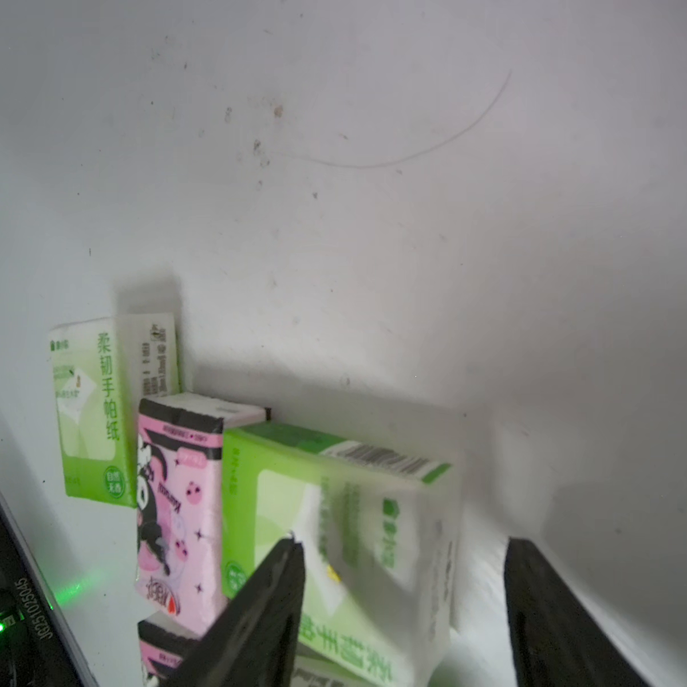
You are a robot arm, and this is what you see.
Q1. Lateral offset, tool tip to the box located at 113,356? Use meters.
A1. left by 0.109 m

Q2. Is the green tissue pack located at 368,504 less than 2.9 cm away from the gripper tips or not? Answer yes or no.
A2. yes

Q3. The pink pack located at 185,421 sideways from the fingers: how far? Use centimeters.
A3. left by 7.1 cm

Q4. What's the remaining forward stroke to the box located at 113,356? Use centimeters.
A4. 6.7 cm

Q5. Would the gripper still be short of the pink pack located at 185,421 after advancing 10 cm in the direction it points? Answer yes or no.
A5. no

